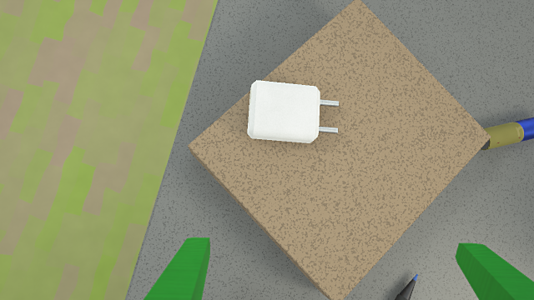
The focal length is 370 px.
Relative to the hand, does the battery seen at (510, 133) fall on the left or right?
right
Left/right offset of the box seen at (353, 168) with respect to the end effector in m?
0.042 right
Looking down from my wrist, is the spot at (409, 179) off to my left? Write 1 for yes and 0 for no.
0
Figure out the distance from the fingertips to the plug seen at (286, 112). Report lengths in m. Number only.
0.145
